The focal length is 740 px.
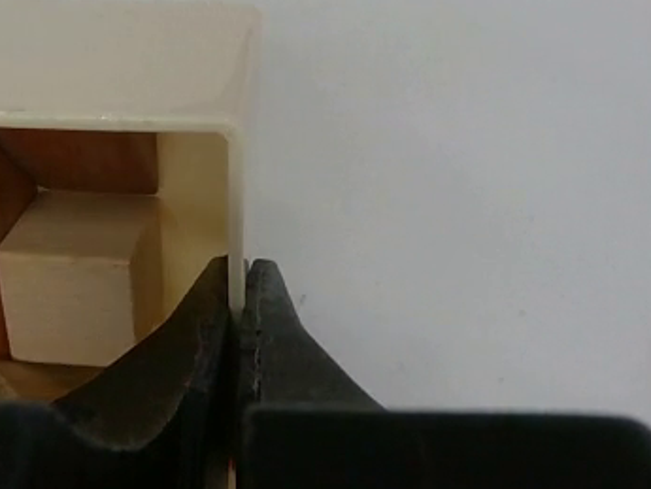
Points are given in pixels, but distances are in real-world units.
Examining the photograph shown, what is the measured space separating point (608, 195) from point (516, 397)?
143 millimetres

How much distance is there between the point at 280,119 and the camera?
0.354m

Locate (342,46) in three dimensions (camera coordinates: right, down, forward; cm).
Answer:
(0.8, -10.0, 37.0)

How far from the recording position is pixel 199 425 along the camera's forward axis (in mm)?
72

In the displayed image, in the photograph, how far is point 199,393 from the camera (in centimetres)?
8.3

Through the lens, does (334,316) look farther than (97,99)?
Yes

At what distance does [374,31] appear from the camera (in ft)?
1.246

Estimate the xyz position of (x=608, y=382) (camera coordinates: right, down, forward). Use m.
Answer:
(0.178, 0.086, 0.490)

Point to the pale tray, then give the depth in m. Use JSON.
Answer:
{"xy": [10, 48], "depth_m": 0.136}

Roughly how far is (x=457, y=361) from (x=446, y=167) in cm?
10.7

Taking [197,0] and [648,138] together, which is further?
[648,138]

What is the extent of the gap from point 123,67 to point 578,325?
402 millimetres

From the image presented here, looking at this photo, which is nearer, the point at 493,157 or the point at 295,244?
the point at 295,244

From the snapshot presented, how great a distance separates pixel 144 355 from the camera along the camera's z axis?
95 millimetres

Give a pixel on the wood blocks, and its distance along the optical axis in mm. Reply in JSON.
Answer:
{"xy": [76, 286], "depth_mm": 179}

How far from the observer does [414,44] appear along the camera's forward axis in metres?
0.394

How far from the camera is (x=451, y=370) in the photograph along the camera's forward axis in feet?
1.375

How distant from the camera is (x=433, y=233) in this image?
40.7 cm

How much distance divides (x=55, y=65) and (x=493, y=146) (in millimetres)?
334
